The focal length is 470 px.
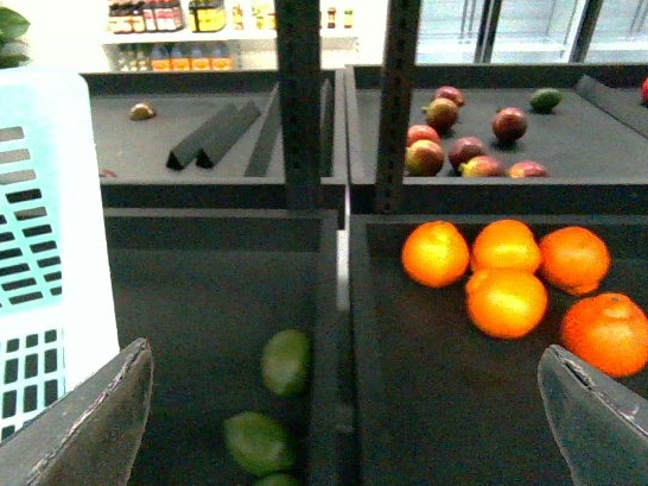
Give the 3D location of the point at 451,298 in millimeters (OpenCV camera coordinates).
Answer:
(186, 82, 697)

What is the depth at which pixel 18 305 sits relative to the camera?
368 mm

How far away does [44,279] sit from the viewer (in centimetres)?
36.3

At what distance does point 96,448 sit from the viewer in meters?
0.075

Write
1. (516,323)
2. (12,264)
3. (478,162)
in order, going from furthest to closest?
1. (478,162)
2. (516,323)
3. (12,264)

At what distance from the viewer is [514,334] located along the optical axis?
59.9 centimetres

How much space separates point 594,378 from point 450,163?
1.021 metres

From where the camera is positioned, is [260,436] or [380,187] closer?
[260,436]

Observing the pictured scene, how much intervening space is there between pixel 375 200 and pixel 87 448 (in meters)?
0.729

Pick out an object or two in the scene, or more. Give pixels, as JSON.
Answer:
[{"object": "dark shelf trays", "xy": [201, 308]}]

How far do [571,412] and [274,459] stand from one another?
0.399 meters

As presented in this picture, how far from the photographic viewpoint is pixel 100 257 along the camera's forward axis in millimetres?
201

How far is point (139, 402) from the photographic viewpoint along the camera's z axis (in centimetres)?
9.0

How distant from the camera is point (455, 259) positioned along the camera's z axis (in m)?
0.684

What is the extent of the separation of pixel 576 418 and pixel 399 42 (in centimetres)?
61.9

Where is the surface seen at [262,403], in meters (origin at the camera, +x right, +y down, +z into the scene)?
(-0.068, 0.178, 0.517)

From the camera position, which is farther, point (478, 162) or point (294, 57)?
point (478, 162)

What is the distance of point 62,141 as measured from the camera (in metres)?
0.237
